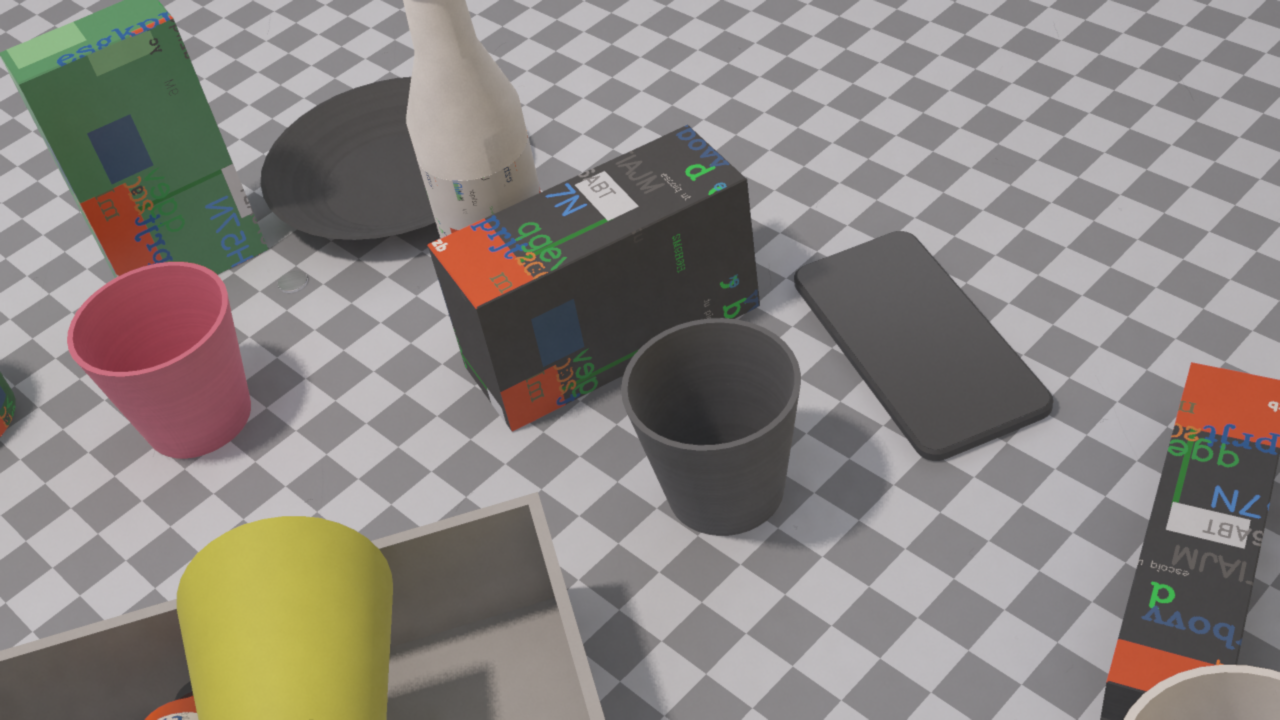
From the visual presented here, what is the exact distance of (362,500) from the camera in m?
0.789

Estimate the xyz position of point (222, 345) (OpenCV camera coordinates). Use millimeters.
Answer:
(-219, -8, 789)

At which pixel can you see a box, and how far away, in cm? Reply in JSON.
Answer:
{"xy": [136, 139], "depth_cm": 85.0}

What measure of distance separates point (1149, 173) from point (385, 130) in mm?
487

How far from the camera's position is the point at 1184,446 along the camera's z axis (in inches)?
27.40

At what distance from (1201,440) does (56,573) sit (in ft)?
1.883

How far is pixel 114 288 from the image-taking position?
2.676ft

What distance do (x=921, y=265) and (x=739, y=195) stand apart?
124 mm

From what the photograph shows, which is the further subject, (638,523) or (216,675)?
(638,523)

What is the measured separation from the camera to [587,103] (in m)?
1.008

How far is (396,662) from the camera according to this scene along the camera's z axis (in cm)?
71.2

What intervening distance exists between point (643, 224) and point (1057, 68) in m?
0.352

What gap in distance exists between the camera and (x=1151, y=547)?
2.165 feet

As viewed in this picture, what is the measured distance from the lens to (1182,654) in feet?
2.039

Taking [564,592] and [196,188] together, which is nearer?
[564,592]

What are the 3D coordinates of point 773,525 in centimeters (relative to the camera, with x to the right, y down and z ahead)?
(6.6, 8.2, 74.3)

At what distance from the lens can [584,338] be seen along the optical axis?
793 mm

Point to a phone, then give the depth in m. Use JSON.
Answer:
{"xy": [922, 346], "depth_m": 0.802}

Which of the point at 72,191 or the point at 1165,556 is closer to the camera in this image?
the point at 1165,556
